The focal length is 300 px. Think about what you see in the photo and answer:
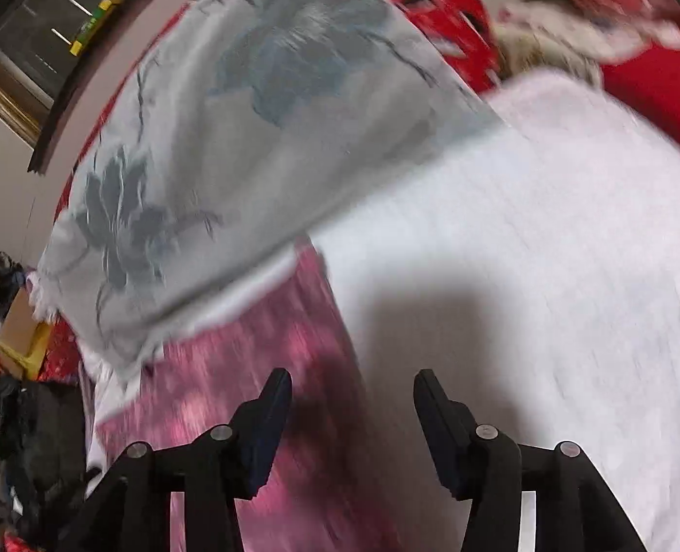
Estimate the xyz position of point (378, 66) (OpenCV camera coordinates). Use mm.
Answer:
(30, -172, 201)

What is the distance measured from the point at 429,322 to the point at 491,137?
16.7 cm

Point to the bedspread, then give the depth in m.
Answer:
[562, 280], 0.125 m

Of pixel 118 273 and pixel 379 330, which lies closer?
pixel 379 330

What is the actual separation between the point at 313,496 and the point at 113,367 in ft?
1.474

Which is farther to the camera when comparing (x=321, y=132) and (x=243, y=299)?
(x=243, y=299)

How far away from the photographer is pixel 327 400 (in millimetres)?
153

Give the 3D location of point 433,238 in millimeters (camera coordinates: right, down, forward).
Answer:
(62, -25, 191)

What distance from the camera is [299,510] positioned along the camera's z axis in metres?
0.118

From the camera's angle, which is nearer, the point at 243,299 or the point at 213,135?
the point at 213,135

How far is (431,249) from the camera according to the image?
0.188 meters

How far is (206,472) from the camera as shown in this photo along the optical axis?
0.059m

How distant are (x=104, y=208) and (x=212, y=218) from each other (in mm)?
149

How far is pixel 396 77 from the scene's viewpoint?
20.5 centimetres

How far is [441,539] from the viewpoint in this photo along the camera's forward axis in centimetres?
9.2

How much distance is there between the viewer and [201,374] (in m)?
0.235

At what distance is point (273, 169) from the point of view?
9.38 inches

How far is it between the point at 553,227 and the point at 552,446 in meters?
0.119
